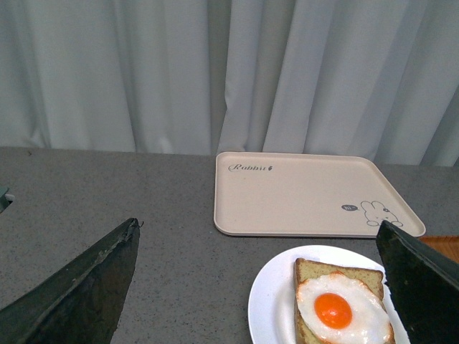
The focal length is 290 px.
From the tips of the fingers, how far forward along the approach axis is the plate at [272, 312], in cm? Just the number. 13.7
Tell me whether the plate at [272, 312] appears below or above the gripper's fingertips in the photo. below
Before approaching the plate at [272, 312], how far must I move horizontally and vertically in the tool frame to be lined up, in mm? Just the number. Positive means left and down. -42, 248
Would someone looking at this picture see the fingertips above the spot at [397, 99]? no
